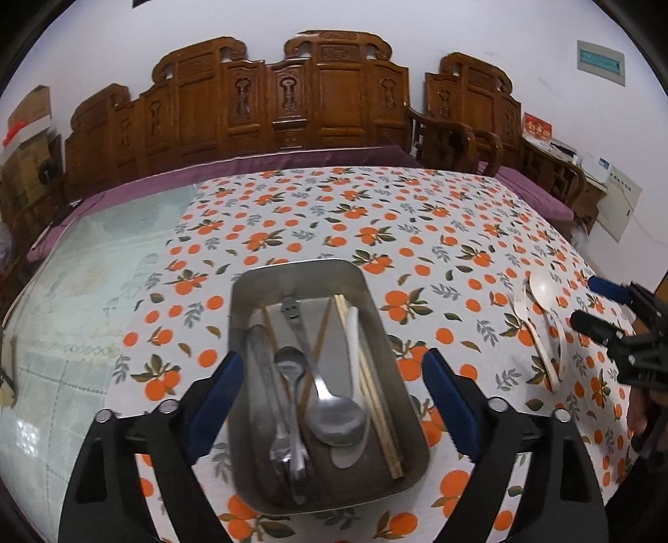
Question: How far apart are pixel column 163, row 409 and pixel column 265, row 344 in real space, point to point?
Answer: Roughly 0.178 metres

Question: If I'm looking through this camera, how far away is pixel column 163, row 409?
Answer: Roughly 0.063 metres

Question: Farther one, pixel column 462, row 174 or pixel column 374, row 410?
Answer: Pixel column 462, row 174

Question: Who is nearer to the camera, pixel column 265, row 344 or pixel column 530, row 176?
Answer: Pixel column 265, row 344

